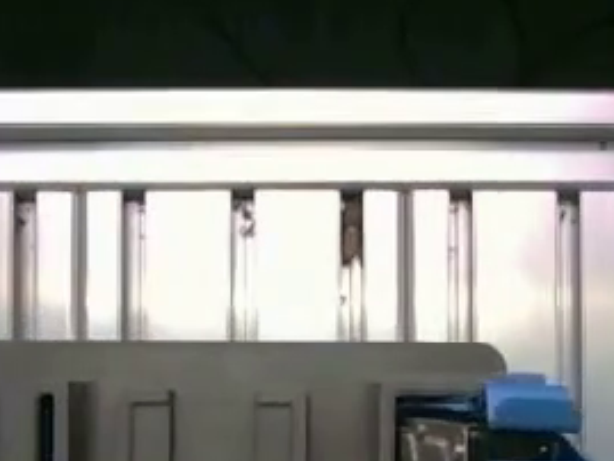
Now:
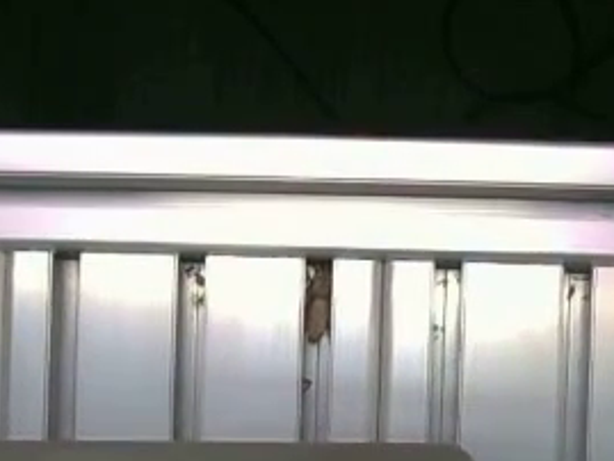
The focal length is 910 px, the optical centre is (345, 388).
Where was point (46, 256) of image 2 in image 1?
[116, 195]
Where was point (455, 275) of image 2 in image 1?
[465, 203]
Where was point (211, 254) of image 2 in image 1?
[259, 190]
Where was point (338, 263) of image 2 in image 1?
[368, 195]
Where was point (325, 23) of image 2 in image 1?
[288, 29]
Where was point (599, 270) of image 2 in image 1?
[585, 195]
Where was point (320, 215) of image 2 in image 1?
[351, 155]
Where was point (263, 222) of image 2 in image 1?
[303, 161]
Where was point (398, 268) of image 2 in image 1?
[418, 197]
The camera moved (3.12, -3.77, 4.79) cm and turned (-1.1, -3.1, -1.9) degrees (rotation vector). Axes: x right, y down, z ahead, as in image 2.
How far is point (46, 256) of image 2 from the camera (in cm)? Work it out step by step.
Same point in image 1: (116, 195)
Lens distortion: small
Without the rotation = (116, 195) rotated by (1.1, 3.1, 1.9) degrees = (174, 172)
Disparity in x = 174 − 46 = 128 px
Pixels from centre = 174 − 345 = -171 px
Depth = (focal length × move right − pixels from centre × move ahead) / disparity = (910 × 3.12 − (-171) × 4.79) / 128 = (2839.2 − (-819.09)) / 128 = 3658.29 / 128 = 28.6 cm
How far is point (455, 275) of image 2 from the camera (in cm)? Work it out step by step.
Same point in image 1: (465, 203)
Lens distortion: small
Without the rotation = (465, 203) rotated by (1.1, 3.1, 1.9) degrees = (523, 188)
Disparity in y = 188 − 275 = -87 px
Pixels from centre = 188 − 388 = -200 px
Depth = (focal length × move down − pixels from centre × move ahead) / disparity = (910 × (-3.77) − (-200) × 4.79) / (-87) = (-3430.7 − (-958)) / (-87) = -2472.7 / (-87) = 28.4 cm
